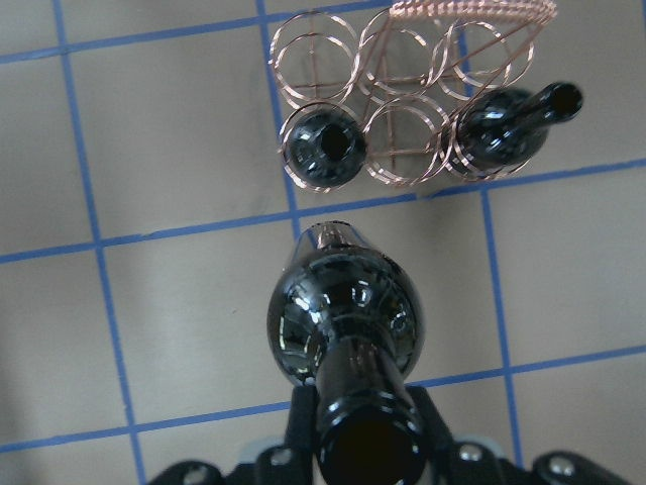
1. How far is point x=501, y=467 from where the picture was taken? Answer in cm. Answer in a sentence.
From the lens, point x=501, y=467 is about 10.9 cm away.
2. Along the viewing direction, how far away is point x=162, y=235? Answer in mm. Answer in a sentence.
In this image, the depth of point x=162, y=235 is roughly 572 mm.
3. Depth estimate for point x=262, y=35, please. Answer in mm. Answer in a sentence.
The range from the camera to point x=262, y=35 is 556 mm.
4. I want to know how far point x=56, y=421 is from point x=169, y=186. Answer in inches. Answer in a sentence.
The distance of point x=56, y=421 from point x=169, y=186 is about 12.9 in.
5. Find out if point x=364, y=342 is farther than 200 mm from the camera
No
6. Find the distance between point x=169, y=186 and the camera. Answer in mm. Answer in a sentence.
In camera coordinates, point x=169, y=186 has a depth of 568 mm.
